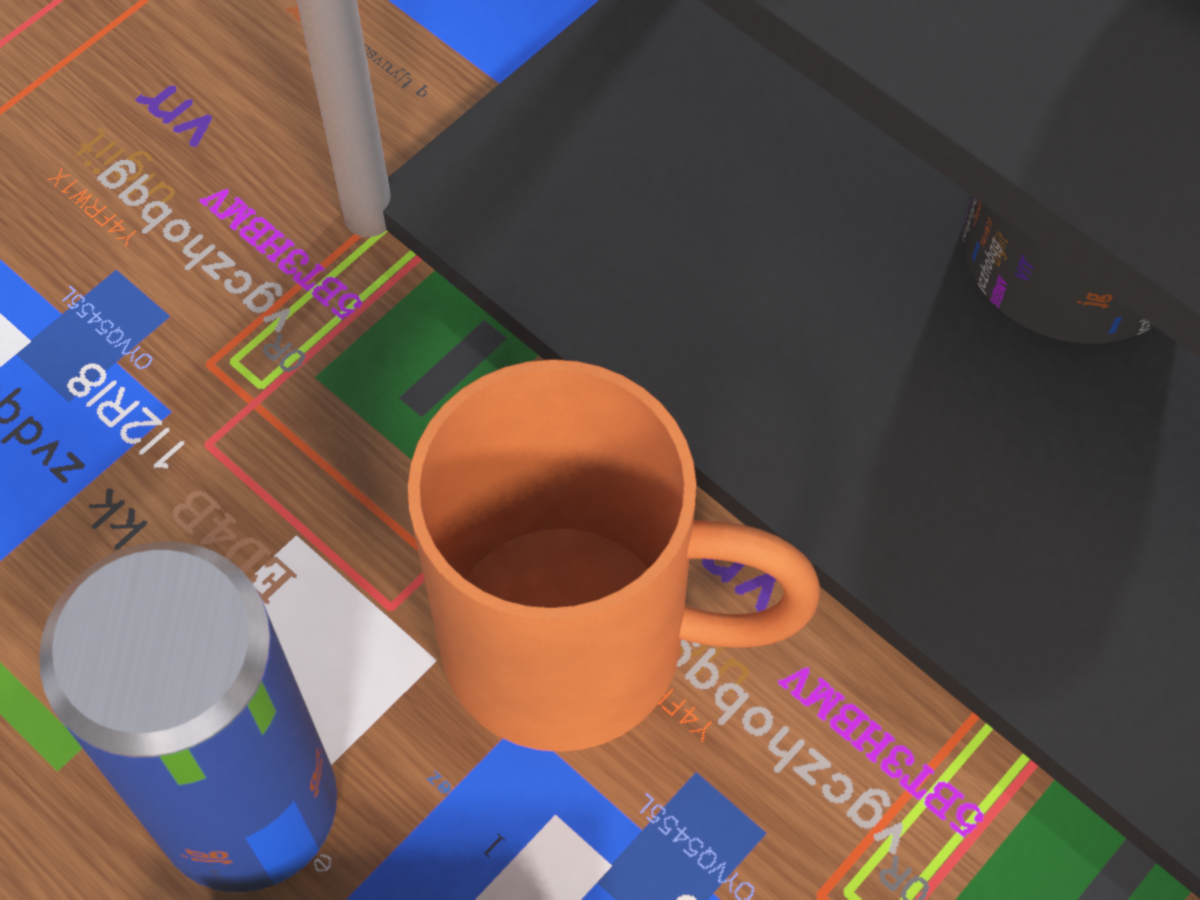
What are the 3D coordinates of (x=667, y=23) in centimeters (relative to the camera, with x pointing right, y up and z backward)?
(2.4, 15.1, -67.1)

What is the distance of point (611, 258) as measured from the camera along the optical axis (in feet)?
2.055

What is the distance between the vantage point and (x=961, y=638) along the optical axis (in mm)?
565

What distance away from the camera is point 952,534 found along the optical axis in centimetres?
58.1

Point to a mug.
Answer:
(568, 532)

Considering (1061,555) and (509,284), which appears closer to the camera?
(1061,555)

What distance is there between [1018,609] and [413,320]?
0.217m

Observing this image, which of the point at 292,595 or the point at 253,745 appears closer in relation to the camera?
the point at 253,745

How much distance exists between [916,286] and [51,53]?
0.319 meters

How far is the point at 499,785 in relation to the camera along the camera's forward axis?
1.828 ft

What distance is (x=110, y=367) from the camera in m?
0.621

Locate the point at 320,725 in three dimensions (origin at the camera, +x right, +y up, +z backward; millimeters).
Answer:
(-83, -82, -566)

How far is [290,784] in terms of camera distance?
49.0cm

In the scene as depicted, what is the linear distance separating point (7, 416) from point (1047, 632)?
0.335 meters

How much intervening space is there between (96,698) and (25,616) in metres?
0.165

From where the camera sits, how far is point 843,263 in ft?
2.052

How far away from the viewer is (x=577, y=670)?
502mm
